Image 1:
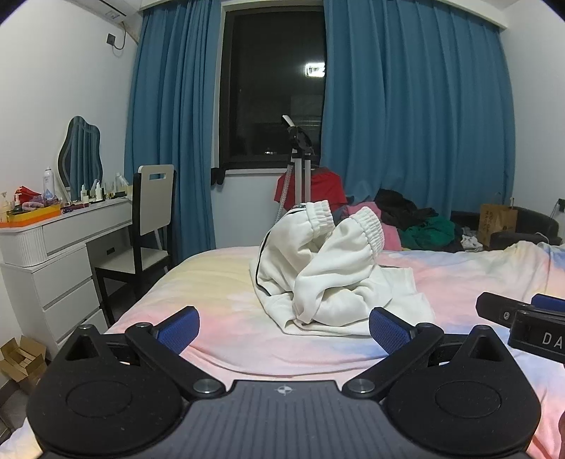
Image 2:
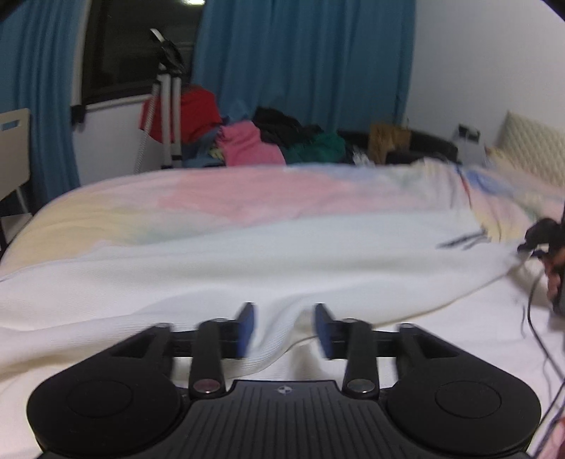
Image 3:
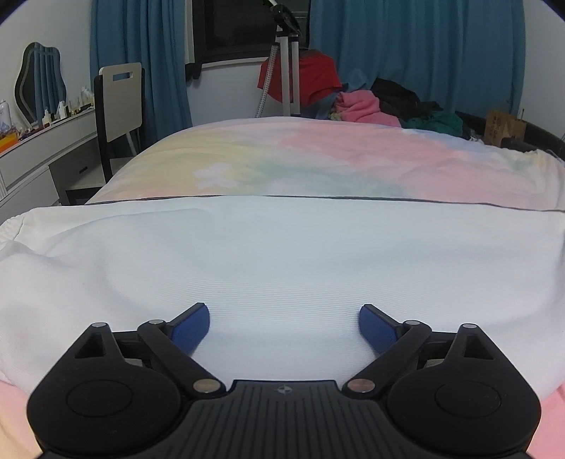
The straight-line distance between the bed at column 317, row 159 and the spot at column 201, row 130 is 0.29 meters.
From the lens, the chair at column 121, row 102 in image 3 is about 0.94 meters away.
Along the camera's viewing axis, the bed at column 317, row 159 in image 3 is 0.39 meters out.
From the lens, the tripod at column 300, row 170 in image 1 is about 1.24 meters away.
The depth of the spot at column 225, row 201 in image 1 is 1.92 meters.
